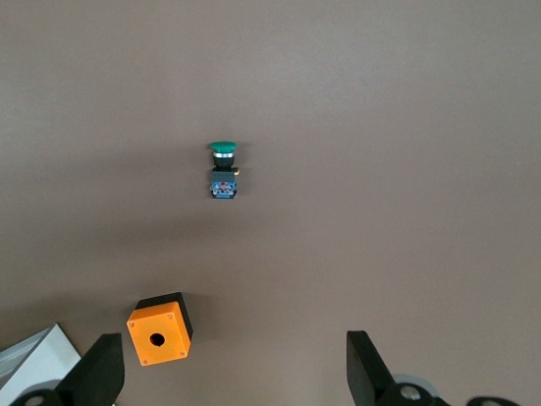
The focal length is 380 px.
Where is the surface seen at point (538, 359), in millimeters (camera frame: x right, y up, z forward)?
(464, -270, 666)

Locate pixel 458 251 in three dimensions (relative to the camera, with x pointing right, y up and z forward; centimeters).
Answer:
(29.7, -7.6, 60.8)

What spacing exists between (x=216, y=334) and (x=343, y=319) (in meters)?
0.21

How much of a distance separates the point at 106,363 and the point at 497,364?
0.73 meters

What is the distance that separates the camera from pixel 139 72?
518 mm

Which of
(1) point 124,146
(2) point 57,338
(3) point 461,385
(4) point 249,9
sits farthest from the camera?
(3) point 461,385

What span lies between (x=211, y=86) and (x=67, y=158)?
23.7 cm

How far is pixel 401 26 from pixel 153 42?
33.8 cm

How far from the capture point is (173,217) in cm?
57.4

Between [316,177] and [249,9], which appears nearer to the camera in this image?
[249,9]

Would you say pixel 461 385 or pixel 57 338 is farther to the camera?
pixel 461 385

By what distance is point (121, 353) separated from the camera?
16.5 cm

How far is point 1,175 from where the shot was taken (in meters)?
0.55

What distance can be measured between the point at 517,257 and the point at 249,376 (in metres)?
0.48

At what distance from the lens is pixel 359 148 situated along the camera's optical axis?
0.56 m

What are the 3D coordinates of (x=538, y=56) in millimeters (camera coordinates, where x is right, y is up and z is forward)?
(375, 205, 535)

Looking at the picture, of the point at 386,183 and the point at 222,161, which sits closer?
the point at 222,161

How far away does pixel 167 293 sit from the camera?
60.5 cm

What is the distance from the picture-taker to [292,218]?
583 millimetres

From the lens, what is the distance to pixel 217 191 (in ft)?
1.77

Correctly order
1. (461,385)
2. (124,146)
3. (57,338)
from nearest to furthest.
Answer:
(124,146), (57,338), (461,385)

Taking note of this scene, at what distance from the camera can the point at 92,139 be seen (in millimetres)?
538

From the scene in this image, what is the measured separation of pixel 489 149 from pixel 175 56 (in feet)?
1.56
